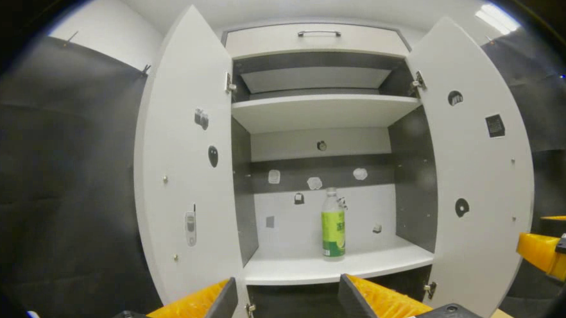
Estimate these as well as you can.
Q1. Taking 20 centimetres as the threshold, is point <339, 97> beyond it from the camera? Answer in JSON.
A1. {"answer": true}

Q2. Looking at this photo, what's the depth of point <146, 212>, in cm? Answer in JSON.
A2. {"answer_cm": 15.4}

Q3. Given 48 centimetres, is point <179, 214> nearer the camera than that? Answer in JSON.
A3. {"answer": true}

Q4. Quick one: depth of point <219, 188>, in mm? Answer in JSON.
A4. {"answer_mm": 338}

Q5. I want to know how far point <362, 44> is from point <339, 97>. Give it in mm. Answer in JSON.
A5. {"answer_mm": 206}

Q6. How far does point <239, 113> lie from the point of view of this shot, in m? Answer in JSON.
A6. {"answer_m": 0.499}

